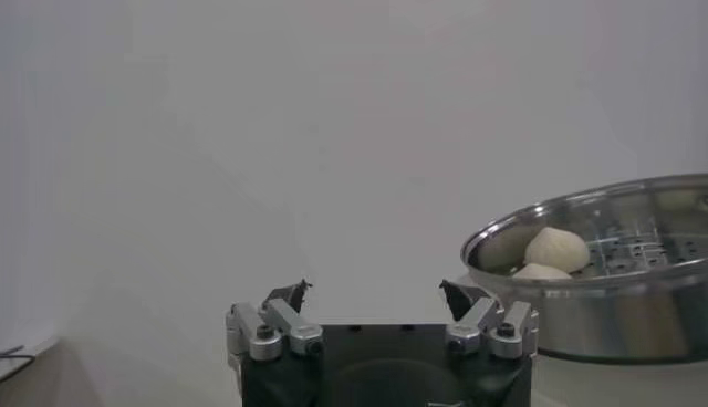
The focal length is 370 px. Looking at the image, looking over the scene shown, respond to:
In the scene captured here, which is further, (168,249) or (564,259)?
(168,249)

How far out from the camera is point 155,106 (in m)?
0.604

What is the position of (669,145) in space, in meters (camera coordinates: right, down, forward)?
(0.610, -0.115, 0.699)

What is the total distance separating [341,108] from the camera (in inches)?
25.01

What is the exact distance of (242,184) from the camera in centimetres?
63.4

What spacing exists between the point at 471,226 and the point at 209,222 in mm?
477

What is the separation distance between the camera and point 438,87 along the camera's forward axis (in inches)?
25.44

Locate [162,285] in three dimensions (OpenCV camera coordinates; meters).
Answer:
(-0.342, 0.143, 0.639)

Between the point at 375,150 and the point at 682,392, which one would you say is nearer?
the point at 682,392

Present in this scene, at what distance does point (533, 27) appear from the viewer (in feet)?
2.126

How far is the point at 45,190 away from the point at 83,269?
0.472 ft

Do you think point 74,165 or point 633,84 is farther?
point 633,84

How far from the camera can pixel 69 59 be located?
1.907ft

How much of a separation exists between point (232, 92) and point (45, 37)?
0.297 meters

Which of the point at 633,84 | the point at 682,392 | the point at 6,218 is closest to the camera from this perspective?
the point at 682,392

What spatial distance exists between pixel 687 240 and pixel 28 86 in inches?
37.69

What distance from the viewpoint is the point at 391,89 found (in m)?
0.639

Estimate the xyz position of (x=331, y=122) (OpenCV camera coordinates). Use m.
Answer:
(-0.043, -0.144, 0.636)

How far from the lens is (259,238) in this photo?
648mm

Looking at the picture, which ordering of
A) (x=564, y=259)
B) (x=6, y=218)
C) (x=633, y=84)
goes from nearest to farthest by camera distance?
(x=564, y=259)
(x=6, y=218)
(x=633, y=84)

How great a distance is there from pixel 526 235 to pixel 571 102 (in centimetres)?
33.1

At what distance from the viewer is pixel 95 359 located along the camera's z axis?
64.2cm

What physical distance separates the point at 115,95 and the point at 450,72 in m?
0.571
